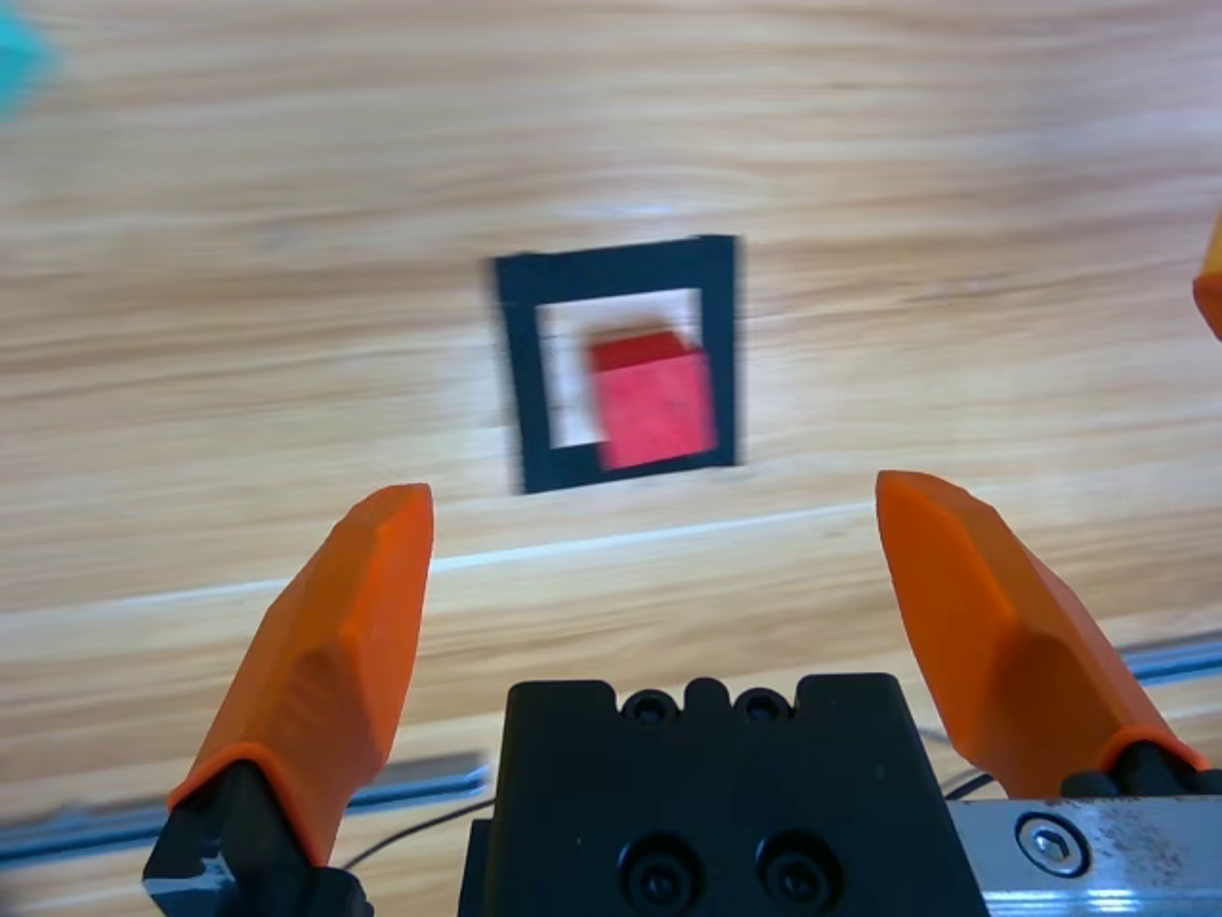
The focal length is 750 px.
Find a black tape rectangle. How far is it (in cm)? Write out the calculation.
Pixel: (522, 373)
Edges: (510, 376), (737, 345)
Size in pixels = sqrt((737 - 510)^2 + (376 - 345)^2) = 229 px
Actual size: about 9.7 cm
Depth = focal length * actual size / size in pixels = 750 * 9.7 / 229 = 31.8 cm
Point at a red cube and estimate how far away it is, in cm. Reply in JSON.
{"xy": [652, 402], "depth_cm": 29.0}
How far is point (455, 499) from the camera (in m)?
0.331
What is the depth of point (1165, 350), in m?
0.350
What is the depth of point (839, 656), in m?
0.394
